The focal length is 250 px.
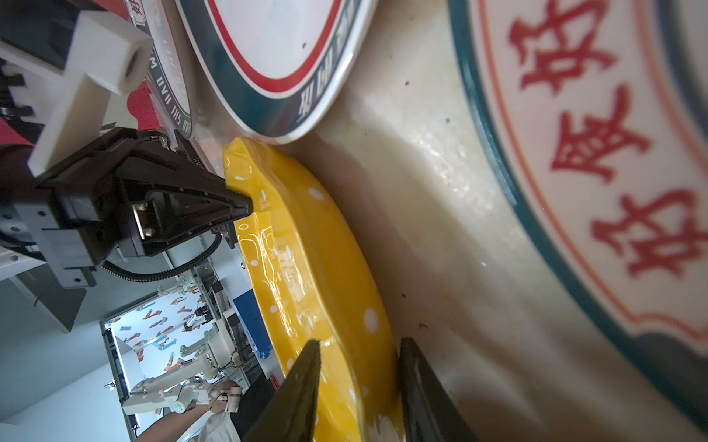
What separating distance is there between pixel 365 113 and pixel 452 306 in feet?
0.240

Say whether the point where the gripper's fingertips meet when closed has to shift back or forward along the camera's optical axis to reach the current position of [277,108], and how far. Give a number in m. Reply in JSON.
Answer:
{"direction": "forward", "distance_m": 0.019}

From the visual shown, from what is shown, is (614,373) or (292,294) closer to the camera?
(614,373)

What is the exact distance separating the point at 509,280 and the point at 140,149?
0.225 metres

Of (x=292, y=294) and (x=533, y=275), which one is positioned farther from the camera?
(x=292, y=294)

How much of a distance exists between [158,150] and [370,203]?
6.72 inches

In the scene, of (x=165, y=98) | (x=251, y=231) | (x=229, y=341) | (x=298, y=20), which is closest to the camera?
(x=298, y=20)

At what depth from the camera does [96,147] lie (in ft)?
0.525

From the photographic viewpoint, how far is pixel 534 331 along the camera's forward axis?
71 mm

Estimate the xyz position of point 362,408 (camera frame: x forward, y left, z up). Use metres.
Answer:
(0.075, -0.001, -0.057)

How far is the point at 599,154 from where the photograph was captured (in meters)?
0.039

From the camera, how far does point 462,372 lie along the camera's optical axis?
0.323ft

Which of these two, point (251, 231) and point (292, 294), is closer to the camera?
point (292, 294)

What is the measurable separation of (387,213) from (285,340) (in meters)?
0.170

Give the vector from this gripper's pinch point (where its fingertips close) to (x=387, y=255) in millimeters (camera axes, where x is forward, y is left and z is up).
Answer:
(14, -14, 32)

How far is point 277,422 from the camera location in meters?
0.061

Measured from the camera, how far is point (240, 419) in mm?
776

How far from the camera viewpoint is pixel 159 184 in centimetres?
15.8

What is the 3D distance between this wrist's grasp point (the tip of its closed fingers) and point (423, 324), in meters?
0.032

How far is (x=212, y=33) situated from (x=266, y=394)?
0.568ft

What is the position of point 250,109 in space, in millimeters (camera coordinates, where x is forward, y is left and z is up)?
(132, 58, 51)

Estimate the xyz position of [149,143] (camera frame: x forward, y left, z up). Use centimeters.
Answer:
(17.9, 15.2, 4.6)

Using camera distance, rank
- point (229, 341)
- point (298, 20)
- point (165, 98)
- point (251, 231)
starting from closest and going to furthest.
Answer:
point (298, 20)
point (251, 231)
point (165, 98)
point (229, 341)

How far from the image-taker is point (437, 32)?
0.200 feet

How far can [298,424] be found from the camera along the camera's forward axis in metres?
0.069

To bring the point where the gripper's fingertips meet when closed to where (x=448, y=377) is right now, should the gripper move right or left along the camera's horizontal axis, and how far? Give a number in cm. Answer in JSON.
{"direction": "right", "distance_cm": 4.0}

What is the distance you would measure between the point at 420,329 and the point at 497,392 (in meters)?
0.033
